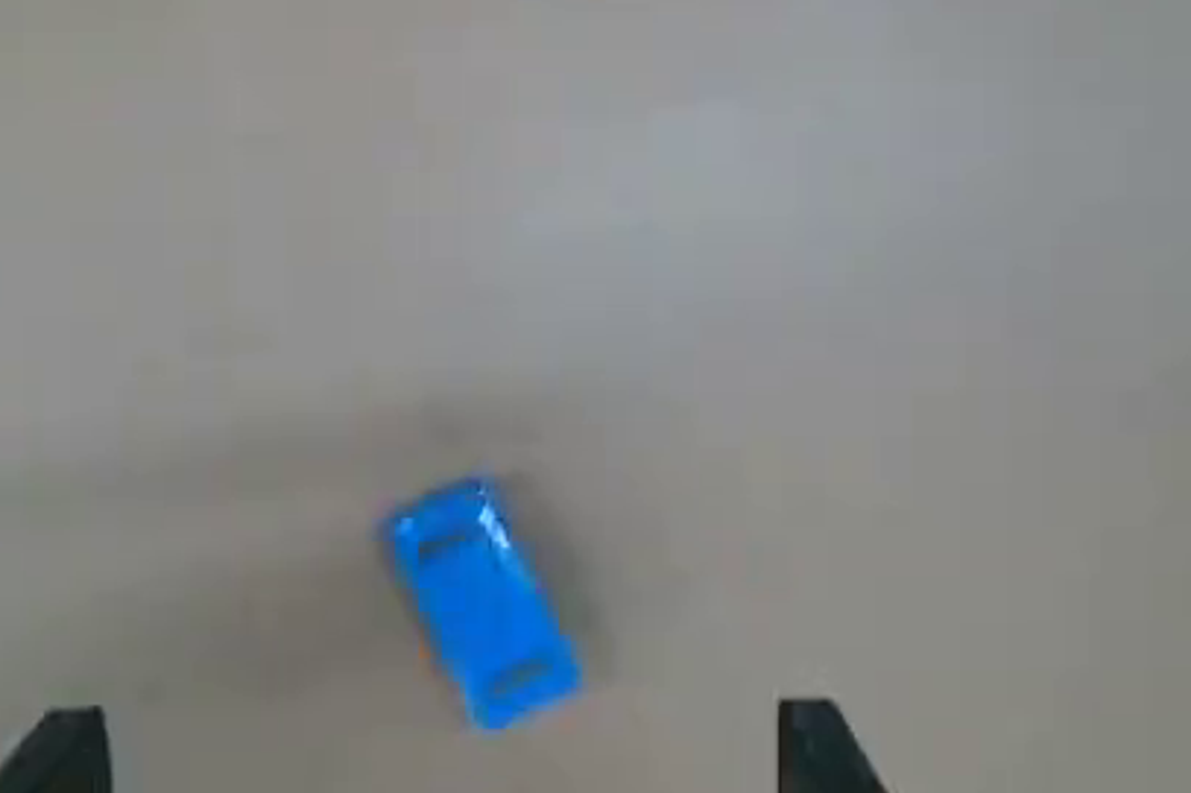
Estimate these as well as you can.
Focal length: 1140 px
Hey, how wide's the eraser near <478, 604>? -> Roughly 58 millimetres
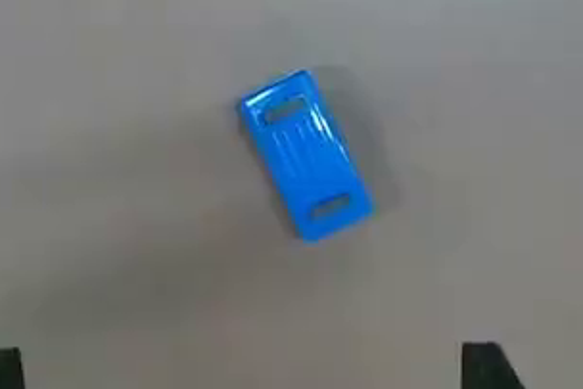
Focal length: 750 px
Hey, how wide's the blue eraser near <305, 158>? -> Roughly 54 millimetres
